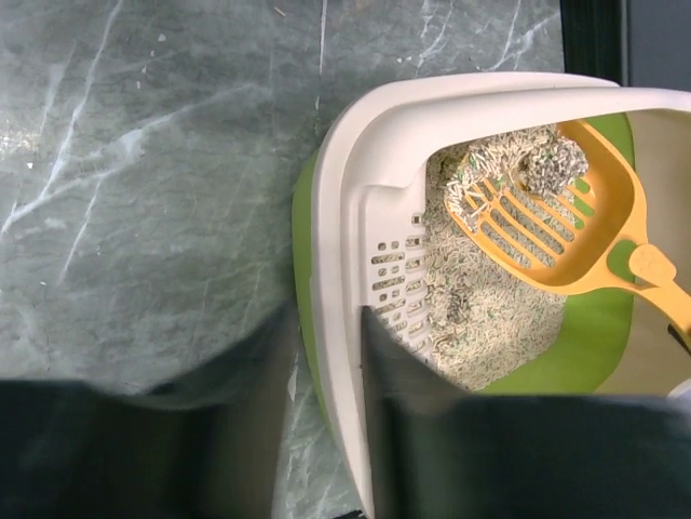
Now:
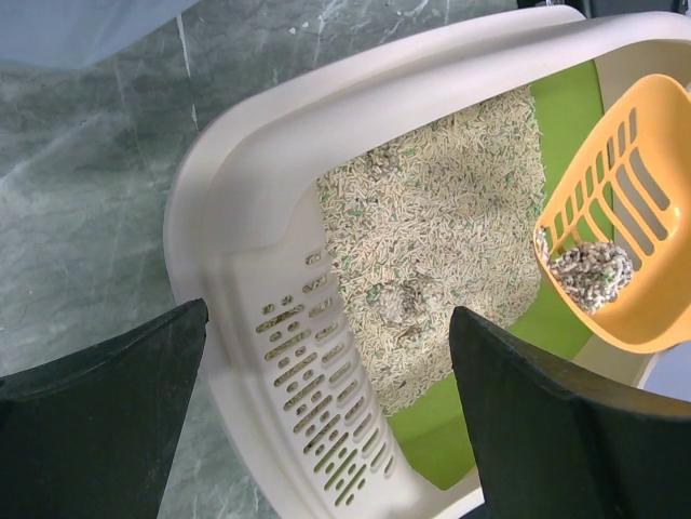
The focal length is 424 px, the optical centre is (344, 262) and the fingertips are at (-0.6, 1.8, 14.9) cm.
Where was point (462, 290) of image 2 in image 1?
[496, 313]
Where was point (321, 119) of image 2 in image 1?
[448, 107]
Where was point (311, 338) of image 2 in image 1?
[404, 286]
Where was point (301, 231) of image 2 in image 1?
[414, 193]
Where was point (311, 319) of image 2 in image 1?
[406, 270]
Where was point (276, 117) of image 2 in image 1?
[412, 100]
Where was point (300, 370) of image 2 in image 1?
[392, 310]
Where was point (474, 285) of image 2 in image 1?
[506, 312]
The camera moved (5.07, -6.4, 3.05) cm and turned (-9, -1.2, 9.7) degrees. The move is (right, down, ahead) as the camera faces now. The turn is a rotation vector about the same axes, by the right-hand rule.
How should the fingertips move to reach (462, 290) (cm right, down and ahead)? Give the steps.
In image 1: (496, 313)
Lens distortion: small
Corrected for the turn = (496, 313) rotated by (9, 1.2, -9.7) degrees = (507, 219)
Disparity in y = 219 - 290 = -71 px
Pixels from centre = 219 - 262 = -43 px
Depth = (focal length * move down - pixels from centre * move ahead) / disparity = (424 * (-6.4) - (-43) * 3.05) / (-71) = (-2713.6 - (-131.15)) / (-71) = -2582.45 / (-71) = 36.4 cm
Right of the camera = (x - centre x) * depth / focal length = (462 - 344) * 36.4 / 424 = 10.1 cm
Down from the camera = (y - centre y) * depth / focal length = (290 - 262) * 36.4 / 424 = 2.4 cm
Offset = (right, down, depth) - fingertips = (10.1, 2.4, 36.4) - (-0.6, 1.8, 14.9) = (10.7, 0.6, 21.5) cm
Would the fingertips close on that exact spot? no
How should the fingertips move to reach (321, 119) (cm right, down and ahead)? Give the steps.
In image 1: (448, 107)
Lens distortion: small
Corrected for the turn = (448, 107) rotated by (9, 1.2, -9.7) degrees = (430, 7)
Disparity in y = 7 - 119 = -112 px
Pixels from centre = 7 - 262 = -255 px
Depth = (focal length * move down - pixels from centre * move ahead) / disparity = (424 * (-6.4) - (-255) * 3.05) / (-112) = (-2713.6 - (-777.75)) / (-112) = -1935.85 / (-112) = 17.3 cm
Right of the camera = (x - centre x) * depth / focal length = (321 - 344) * 17.3 / 424 = -0.9 cm
Down from the camera = (y - centre y) * depth / focal length = (119 - 262) * 17.3 / 424 = -5.8 cm
Offset = (right, down, depth) - fingertips = (-0.9, -5.8, 17.3) - (-0.6, 1.8, 14.9) = (-0.3, -7.6, 2.4) cm
Would the fingertips close on that exact spot? no
